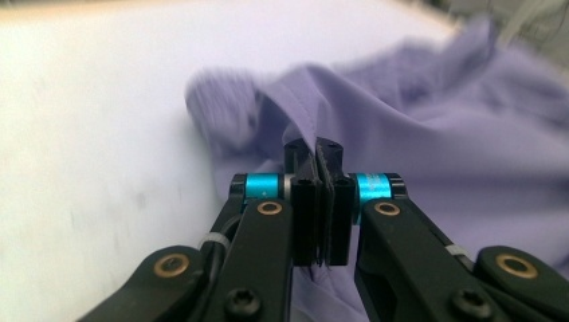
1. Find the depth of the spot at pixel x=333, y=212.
3.2 in
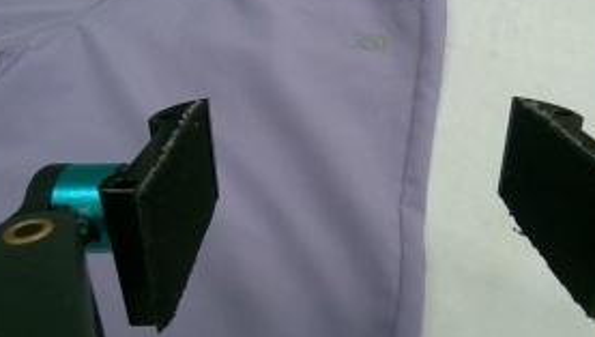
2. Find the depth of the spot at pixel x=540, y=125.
3.6 in
